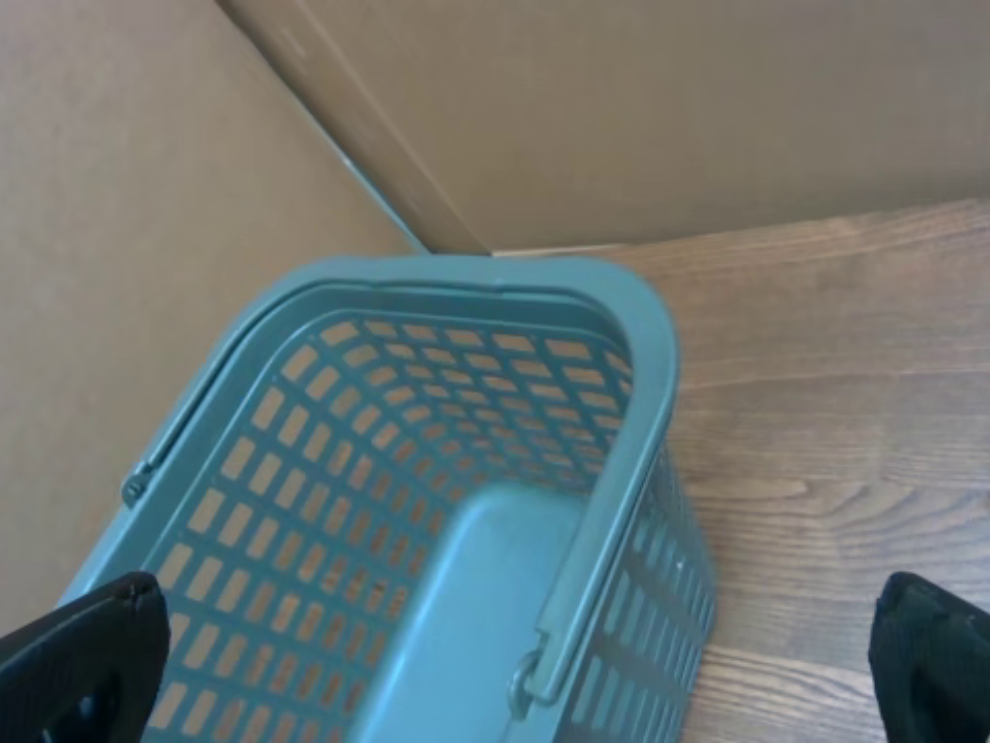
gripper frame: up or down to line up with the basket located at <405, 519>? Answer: down
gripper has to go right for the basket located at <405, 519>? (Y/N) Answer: N
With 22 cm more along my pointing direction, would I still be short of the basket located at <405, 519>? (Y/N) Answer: Y
